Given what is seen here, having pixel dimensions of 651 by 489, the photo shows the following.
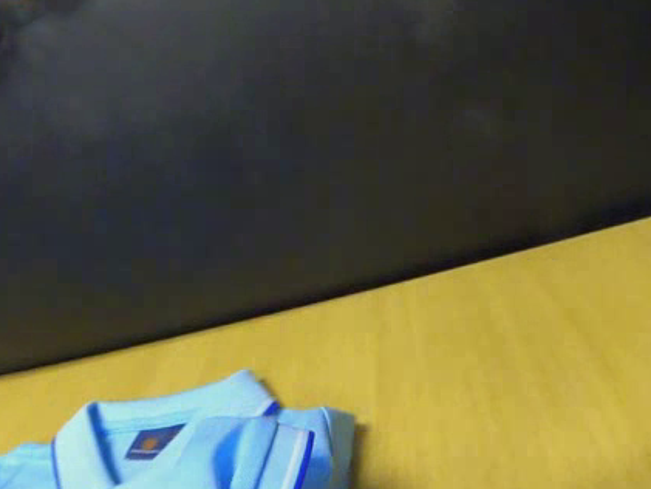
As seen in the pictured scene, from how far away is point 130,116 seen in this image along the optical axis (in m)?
0.34

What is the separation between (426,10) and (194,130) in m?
0.20

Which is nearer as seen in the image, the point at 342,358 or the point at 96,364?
the point at 342,358

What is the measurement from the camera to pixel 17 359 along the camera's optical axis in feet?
1.43

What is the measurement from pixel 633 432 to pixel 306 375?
0.21 meters

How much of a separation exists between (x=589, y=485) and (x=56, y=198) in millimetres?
418

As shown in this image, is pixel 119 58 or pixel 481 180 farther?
pixel 481 180

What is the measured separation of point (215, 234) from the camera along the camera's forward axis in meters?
0.38

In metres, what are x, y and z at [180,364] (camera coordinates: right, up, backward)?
(-0.121, -0.113, -0.390)

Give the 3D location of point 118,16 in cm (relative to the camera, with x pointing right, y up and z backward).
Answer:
(-13.7, 19.4, -30.2)

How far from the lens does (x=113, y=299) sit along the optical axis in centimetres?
40.9

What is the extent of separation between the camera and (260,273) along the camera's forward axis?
1.323 feet

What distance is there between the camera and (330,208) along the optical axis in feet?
1.24

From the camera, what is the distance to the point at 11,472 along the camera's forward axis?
0.939ft

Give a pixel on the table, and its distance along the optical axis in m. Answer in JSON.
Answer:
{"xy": [602, 435], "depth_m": 0.196}

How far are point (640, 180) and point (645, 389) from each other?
24.2 centimetres

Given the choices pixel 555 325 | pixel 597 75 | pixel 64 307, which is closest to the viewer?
pixel 555 325

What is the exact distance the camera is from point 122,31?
0.31 meters
